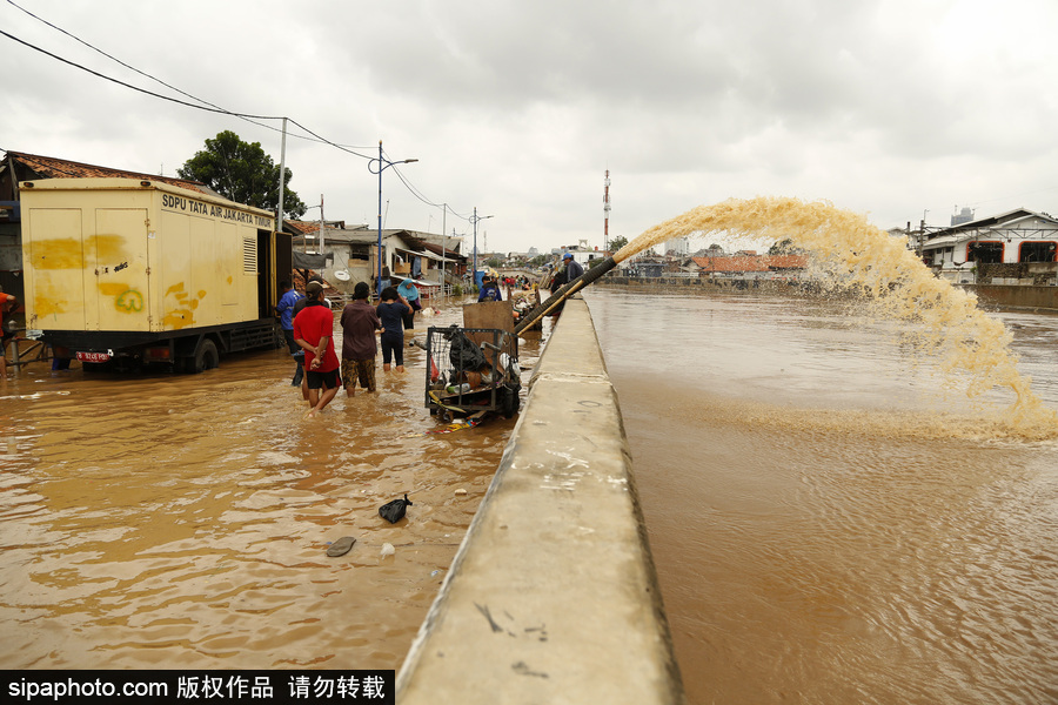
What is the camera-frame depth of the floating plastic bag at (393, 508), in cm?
410.5
